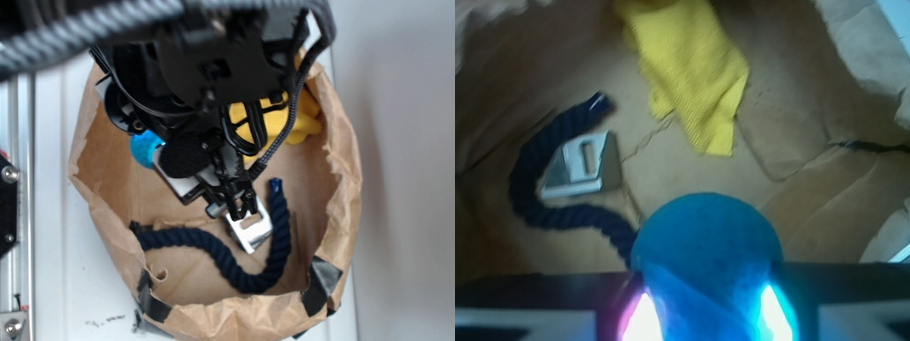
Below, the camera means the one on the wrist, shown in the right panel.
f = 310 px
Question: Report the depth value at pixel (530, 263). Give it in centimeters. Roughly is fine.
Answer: Approximately 24 centimeters.

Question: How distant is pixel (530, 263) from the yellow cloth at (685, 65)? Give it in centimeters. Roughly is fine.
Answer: I get 19 centimeters.

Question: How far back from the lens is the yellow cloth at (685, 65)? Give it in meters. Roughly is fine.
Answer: Roughly 0.20 meters.

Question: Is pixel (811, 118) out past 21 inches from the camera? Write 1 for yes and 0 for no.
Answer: 0

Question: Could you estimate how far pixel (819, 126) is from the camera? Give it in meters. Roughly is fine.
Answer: That's 0.23 meters.

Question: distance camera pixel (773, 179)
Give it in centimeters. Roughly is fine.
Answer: Depth: 24 centimeters.

